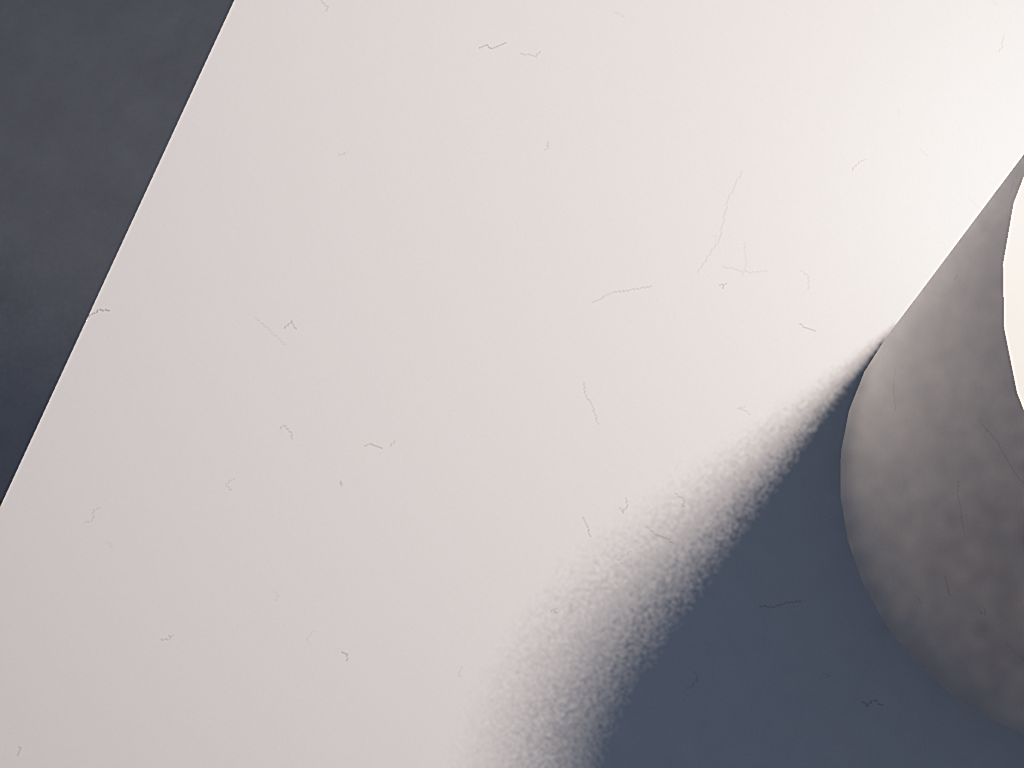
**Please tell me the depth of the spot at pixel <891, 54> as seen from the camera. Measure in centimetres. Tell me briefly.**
The depth of the spot at pixel <891, 54> is 23.3 cm.

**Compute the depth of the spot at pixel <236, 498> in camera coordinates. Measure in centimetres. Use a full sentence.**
The camera sees the spot at pixel <236, 498> at a depth of 21.6 cm.

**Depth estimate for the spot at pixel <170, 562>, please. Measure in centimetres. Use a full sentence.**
Along the camera's viewing axis, the spot at pixel <170, 562> is 21.4 cm out.

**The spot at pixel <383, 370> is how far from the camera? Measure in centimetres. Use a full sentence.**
Relative to the camera, the spot at pixel <383, 370> sits at a depth of 22.1 cm.

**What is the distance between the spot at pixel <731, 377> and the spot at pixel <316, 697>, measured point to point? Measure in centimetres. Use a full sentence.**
The spot at pixel <316, 697> lies at a distance from the spot at pixel <731, 377> of about 7.0 cm.

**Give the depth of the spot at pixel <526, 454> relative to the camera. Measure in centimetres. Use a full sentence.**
The spot at pixel <526, 454> lies at roughly 21.8 cm from the camera.

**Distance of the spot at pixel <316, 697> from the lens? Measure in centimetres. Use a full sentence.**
In camera coordinates, the spot at pixel <316, 697> has a depth of 20.9 cm.

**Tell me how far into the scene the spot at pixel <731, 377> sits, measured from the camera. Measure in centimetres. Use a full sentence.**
Relative to the camera, the spot at pixel <731, 377> sits at a depth of 22.0 cm.

